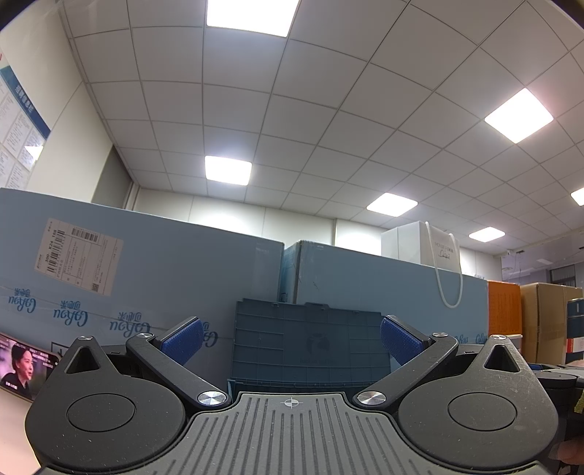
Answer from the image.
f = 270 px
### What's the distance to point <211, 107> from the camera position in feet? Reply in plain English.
Looks like 7.1 ft.

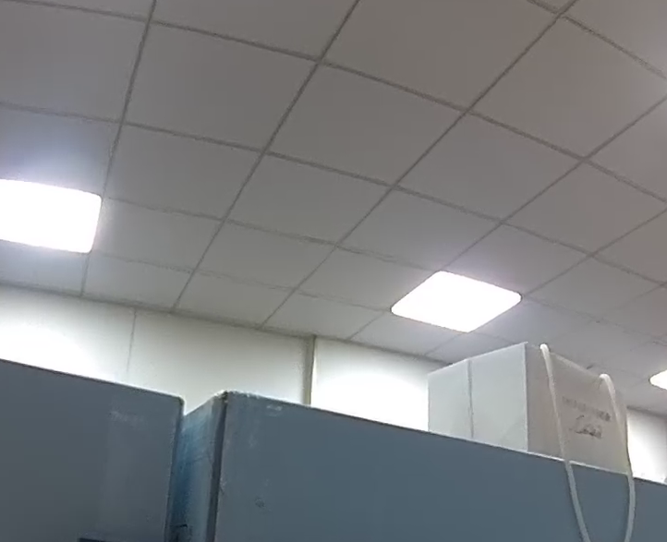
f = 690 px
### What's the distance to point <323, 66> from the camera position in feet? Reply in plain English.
Looks like 7.7 ft.

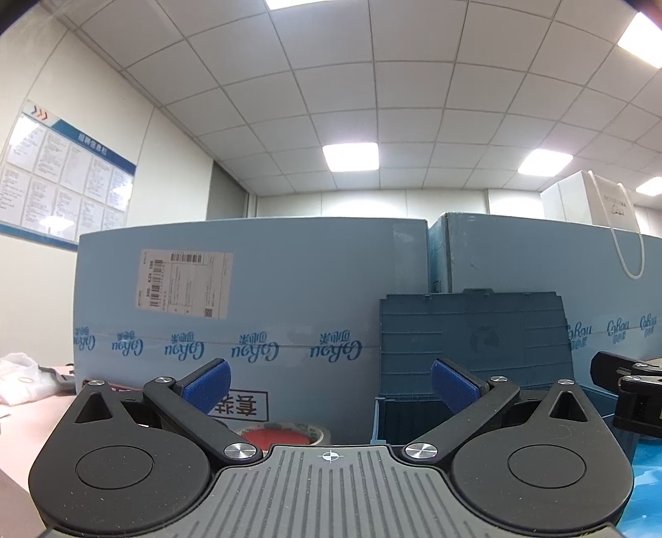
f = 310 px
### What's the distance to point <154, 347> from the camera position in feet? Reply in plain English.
Looks like 1.0 ft.

